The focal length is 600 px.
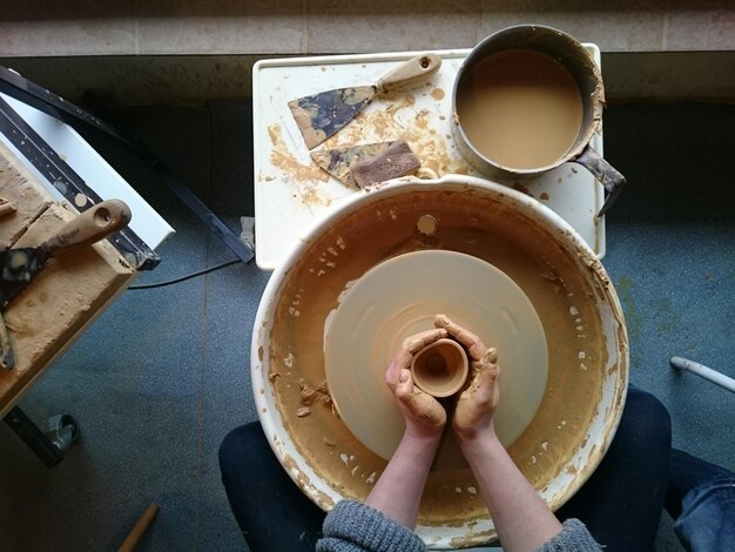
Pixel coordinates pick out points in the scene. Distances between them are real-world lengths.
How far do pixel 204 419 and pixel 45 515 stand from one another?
19.9 inches

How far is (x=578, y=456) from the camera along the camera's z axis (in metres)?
1.05

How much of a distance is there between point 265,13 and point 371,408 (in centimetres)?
91

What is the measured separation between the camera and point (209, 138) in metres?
1.70

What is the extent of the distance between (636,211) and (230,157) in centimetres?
113

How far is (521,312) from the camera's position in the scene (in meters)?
1.07

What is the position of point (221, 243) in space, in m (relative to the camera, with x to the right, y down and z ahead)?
(-0.41, -0.09, 1.68)

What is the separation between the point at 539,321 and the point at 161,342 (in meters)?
1.07

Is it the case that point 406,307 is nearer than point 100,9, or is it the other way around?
point 406,307

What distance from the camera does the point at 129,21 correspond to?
138cm

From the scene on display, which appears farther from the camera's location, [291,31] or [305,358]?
[291,31]

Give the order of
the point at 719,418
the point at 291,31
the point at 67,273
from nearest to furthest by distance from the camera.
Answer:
1. the point at 67,273
2. the point at 291,31
3. the point at 719,418

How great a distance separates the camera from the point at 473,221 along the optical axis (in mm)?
1112

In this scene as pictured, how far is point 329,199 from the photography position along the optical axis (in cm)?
104

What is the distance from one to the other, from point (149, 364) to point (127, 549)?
0.47 metres

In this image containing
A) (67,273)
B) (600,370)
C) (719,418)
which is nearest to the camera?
(67,273)

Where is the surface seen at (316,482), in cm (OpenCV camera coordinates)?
(-9, 36, 103)

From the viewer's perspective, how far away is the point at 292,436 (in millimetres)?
1063

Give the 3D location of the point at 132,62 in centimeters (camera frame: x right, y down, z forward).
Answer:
(-58, -52, 146)

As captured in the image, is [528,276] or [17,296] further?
[528,276]

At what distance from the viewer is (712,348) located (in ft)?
5.29

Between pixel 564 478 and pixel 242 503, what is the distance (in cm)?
59

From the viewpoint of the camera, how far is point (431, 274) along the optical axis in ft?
3.53
